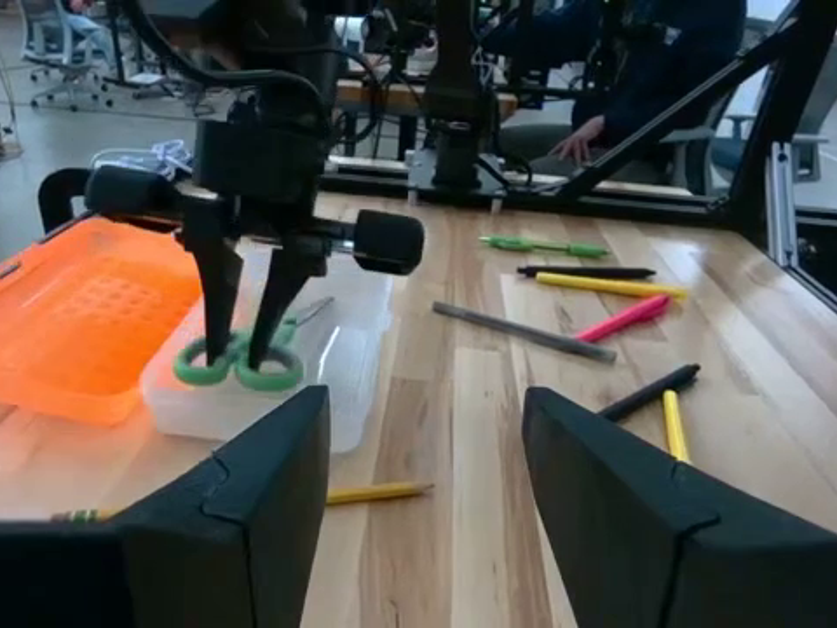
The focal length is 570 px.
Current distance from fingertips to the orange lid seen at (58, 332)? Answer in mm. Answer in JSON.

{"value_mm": 371}

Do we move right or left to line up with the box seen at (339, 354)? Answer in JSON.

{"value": "left"}

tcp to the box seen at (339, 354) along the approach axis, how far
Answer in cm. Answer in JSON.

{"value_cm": 27.5}

